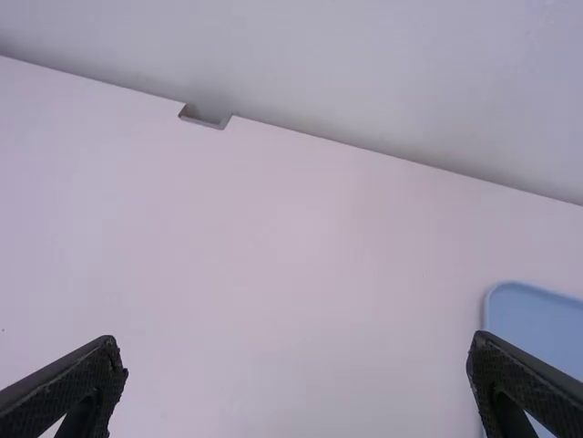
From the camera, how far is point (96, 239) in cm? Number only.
35.5
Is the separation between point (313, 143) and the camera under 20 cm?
No.
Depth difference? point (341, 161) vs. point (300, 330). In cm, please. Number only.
11.6
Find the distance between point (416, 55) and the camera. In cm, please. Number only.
36.4
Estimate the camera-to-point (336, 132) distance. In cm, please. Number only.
47.2
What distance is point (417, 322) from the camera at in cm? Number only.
33.4
